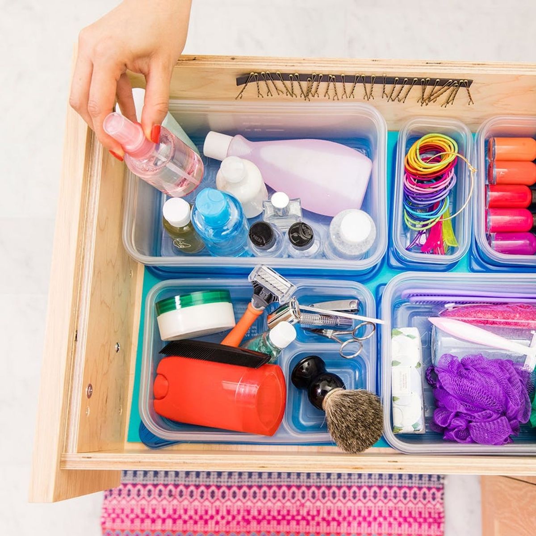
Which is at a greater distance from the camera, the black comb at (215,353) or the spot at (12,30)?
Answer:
The spot at (12,30).
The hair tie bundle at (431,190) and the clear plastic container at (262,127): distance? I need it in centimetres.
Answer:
18.8 cm.
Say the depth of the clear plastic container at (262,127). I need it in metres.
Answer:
0.798 m.
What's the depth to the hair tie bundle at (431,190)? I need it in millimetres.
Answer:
773 mm.
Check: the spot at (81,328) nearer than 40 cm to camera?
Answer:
No.
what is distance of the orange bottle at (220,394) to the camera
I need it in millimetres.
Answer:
704 mm.
